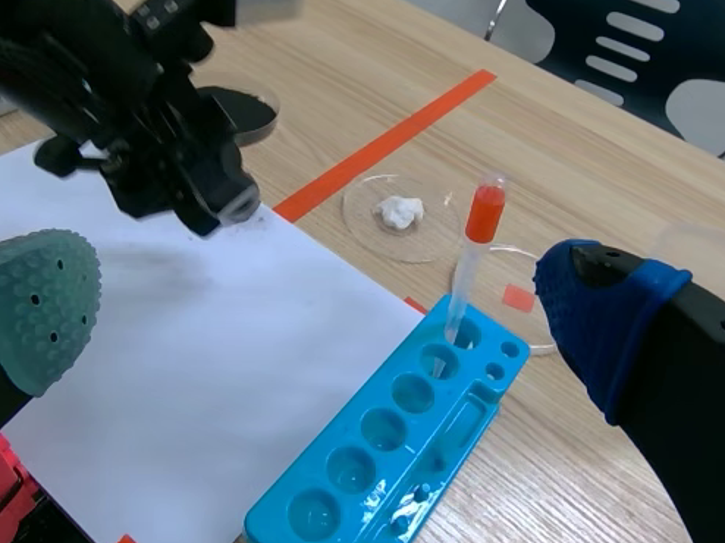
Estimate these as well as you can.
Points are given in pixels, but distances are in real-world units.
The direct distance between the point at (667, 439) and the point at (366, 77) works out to 513 mm.
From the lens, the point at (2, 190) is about 375 mm away.
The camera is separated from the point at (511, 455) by 323 mm.
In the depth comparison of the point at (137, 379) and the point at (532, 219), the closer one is the point at (137, 379).
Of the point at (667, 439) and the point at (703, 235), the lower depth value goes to the point at (667, 439).
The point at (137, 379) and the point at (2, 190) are 172 mm apart.
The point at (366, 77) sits 551 mm from the camera.
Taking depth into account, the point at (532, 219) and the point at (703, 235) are 162 mm apart.
